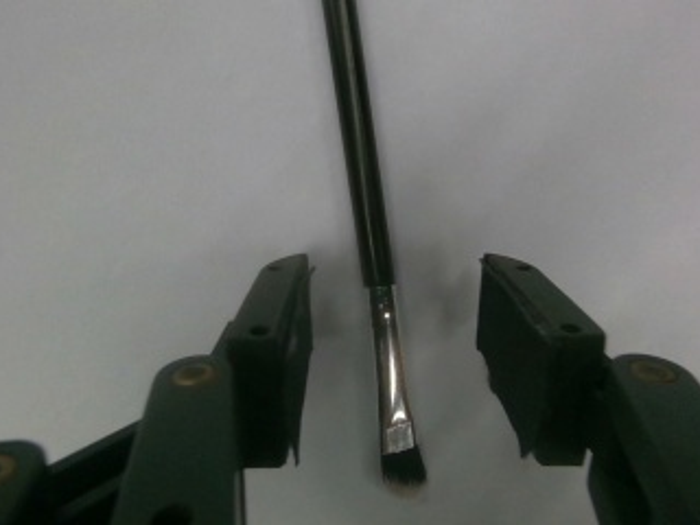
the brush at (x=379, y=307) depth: 11.3 cm
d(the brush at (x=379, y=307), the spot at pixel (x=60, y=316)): 7.5 cm
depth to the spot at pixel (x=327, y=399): 11.7 cm
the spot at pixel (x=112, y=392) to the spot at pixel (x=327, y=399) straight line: 5.2 cm
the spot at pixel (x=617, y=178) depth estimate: 11.5 cm
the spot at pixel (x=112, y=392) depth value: 11.4 cm
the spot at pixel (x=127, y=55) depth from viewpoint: 10.5 cm
